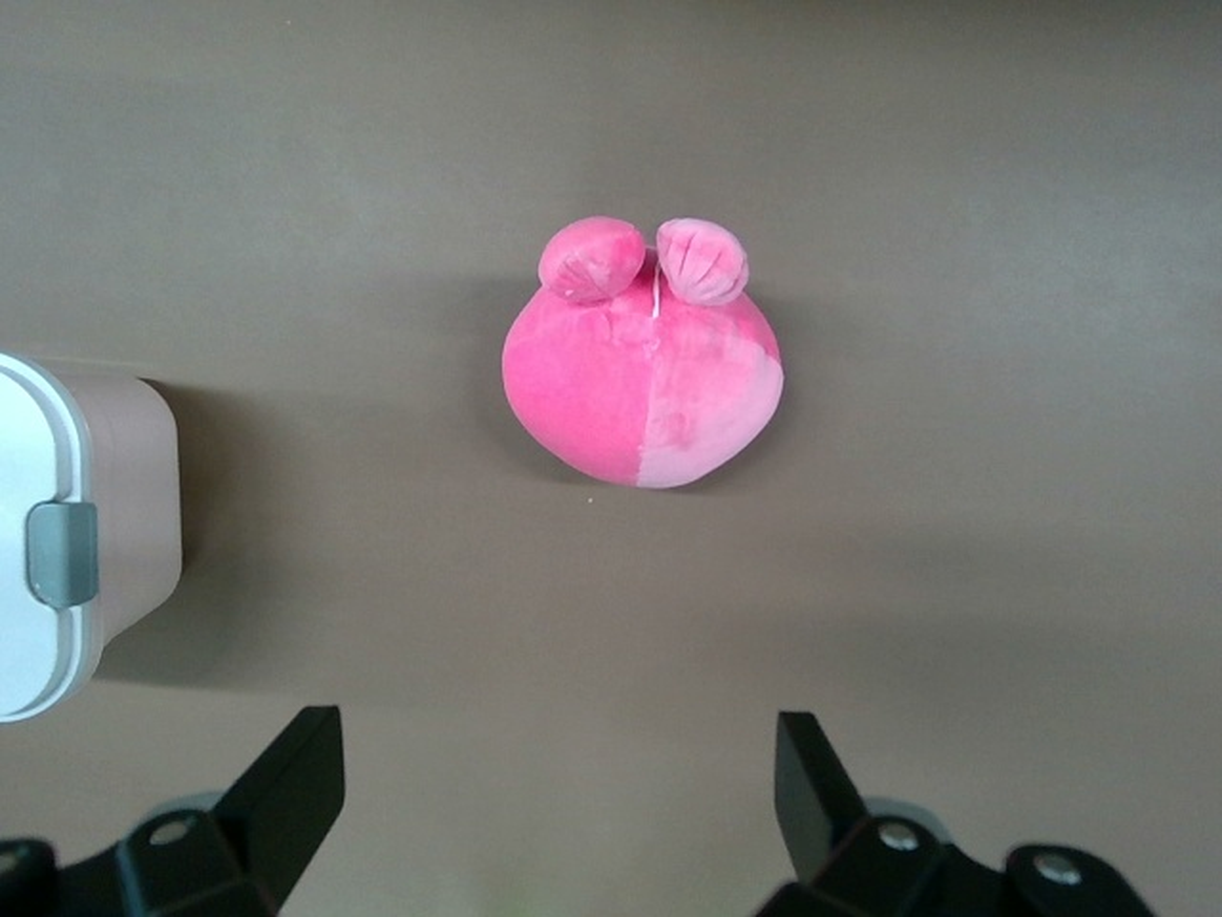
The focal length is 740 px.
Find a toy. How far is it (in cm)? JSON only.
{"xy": [646, 371], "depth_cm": 43.5}
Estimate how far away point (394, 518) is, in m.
0.598
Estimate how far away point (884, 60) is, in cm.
52.7
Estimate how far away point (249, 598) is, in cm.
61.5
